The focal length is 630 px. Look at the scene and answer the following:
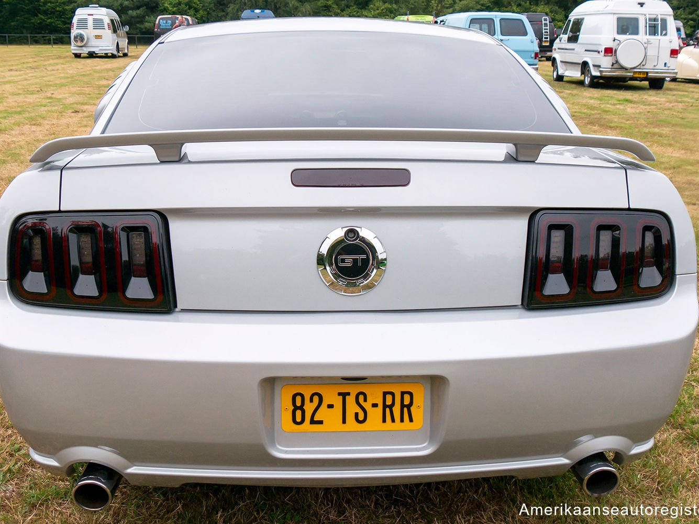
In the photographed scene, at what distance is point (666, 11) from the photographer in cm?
1730

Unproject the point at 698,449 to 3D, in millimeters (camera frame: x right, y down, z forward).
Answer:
(1351, 727, 2470)

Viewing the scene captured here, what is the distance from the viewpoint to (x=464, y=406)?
1540mm

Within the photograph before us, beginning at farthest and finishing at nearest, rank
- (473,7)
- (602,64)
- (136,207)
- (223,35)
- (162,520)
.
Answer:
1. (473,7)
2. (602,64)
3. (223,35)
4. (162,520)
5. (136,207)

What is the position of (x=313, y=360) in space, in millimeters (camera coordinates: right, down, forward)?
(-84, 232, 1485)

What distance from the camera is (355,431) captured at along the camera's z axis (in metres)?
1.59

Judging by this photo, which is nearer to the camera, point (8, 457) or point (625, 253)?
point (625, 253)

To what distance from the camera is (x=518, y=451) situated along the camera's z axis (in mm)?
1640

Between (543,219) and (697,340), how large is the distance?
7.67 ft

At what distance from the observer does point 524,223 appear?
1600 mm

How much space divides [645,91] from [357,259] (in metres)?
18.9

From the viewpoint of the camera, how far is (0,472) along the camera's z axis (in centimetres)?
232

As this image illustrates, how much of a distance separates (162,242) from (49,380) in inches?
17.0

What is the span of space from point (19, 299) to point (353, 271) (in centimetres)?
86

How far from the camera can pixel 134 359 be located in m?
1.49

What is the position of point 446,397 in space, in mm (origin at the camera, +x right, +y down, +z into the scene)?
(235, 327, 1534)

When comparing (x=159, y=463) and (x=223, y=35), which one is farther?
(x=223, y=35)

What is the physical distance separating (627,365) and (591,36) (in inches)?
742

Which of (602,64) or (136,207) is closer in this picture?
(136,207)

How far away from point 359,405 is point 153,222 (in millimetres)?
677

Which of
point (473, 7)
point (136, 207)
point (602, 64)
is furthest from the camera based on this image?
point (473, 7)

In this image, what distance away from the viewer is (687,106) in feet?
48.8

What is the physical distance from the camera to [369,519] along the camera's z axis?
6.92 feet
